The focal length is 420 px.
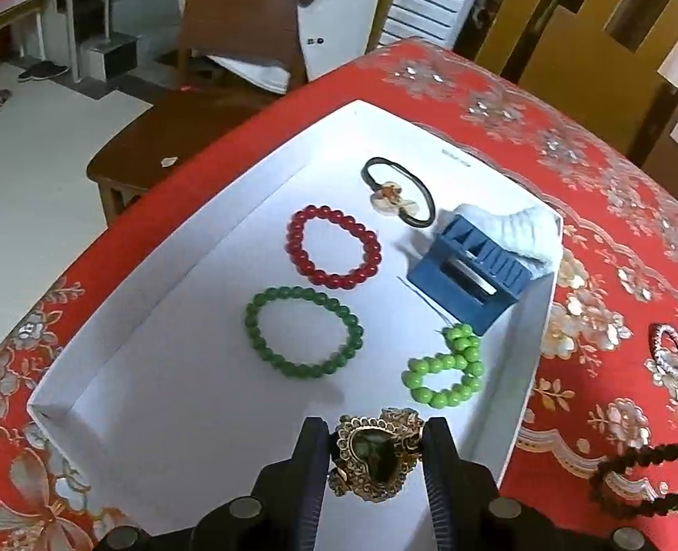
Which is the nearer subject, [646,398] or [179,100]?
[646,398]

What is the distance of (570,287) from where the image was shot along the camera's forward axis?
31.6cm

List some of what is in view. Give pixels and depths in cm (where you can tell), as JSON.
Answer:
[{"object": "dark stone", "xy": [375, 461], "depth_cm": 11.6}, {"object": "dark beaded bracelet", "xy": [643, 481]}, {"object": "red flowered tablecloth", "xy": [633, 276], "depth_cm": 35.5}, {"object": "white shallow box", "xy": [520, 404], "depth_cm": 20.3}]

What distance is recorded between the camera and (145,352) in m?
0.208

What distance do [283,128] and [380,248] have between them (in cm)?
15.8

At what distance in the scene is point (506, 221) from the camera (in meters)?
0.272

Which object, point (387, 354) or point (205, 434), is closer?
point (205, 434)

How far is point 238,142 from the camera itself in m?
0.333

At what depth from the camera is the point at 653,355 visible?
0.295m

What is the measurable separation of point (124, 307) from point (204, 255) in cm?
6.6

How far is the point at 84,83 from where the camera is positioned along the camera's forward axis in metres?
1.658

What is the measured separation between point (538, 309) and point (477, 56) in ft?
3.216

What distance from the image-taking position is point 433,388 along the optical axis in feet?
0.749

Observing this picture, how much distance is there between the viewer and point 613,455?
0.227 meters

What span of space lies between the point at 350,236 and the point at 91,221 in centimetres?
121.2

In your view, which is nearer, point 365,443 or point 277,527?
point 277,527

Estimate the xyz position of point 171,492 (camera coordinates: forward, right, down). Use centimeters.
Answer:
(16.8, -8.4, 10.1)

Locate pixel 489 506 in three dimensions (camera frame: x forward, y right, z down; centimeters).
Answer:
(6.9, 3.0, 4.6)
